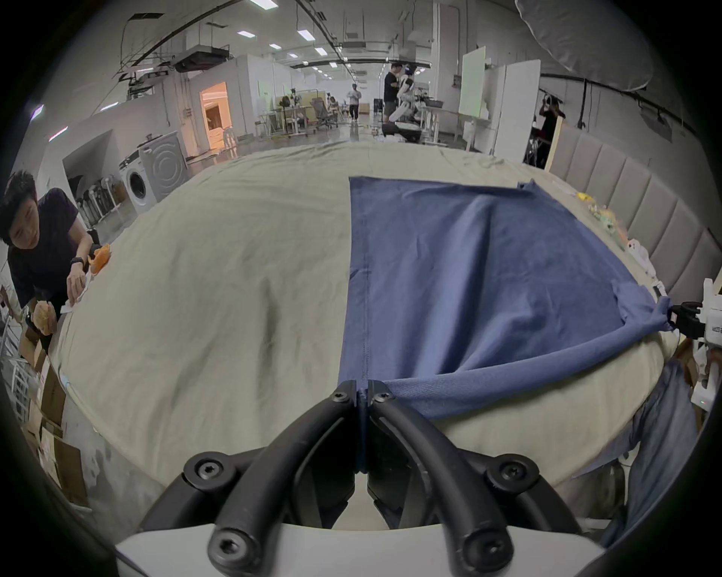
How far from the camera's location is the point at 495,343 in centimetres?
16.3

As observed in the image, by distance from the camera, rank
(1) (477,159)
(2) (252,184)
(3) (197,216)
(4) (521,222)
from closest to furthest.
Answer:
(4) (521,222)
(3) (197,216)
(2) (252,184)
(1) (477,159)

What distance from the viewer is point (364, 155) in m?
0.614

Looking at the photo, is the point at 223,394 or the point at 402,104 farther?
the point at 402,104

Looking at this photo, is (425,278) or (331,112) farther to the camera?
(331,112)

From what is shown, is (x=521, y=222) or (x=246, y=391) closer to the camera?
(x=246, y=391)

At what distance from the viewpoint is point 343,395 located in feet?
0.295

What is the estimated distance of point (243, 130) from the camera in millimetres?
4626

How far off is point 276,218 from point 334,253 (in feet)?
0.490

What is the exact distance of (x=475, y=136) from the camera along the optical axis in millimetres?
3095

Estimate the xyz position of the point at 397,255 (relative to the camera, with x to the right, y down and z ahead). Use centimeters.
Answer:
(4.4, -4.0, 25.3)

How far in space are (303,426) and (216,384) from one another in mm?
134

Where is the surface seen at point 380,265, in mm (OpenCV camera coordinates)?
(21, -27, 241)

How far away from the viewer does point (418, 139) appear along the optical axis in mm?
3176

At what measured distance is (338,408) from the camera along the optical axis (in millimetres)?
80

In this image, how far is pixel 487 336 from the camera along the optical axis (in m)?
0.172

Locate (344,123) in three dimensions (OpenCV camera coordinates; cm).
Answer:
(-51.4, -494.9, 513.7)

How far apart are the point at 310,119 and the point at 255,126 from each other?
1.664m

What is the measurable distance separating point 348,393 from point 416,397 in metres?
0.060

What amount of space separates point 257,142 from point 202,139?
8.116 feet

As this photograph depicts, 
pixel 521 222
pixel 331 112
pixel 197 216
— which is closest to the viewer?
pixel 521 222

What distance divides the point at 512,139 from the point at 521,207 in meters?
3.022

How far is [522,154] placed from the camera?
182.4cm
